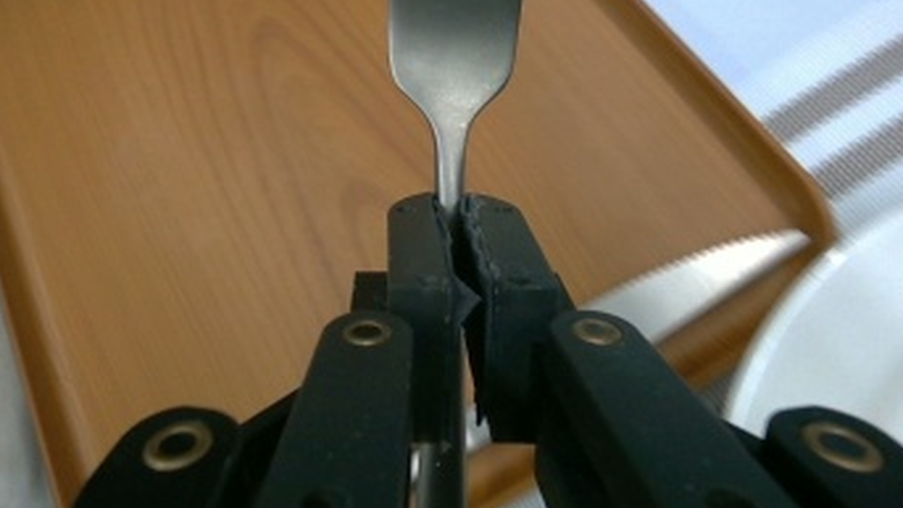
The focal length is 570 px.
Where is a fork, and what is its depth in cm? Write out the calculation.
Pixel: (454, 9)
Edge pixels: (390, 47), (510, 59)
Size in pixels = √((510 - 390)² + (59 - 47)²) = 121 px
True size ≈ 2.2 cm
Distance from the camera = focal length × true size / size in pixels = 570 × 2.2 / 121 = 10.4 cm
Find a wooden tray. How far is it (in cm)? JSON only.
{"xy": [190, 130], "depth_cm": 24.1}
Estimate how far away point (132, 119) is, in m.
0.250
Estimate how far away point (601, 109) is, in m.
0.205
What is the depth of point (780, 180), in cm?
17.9
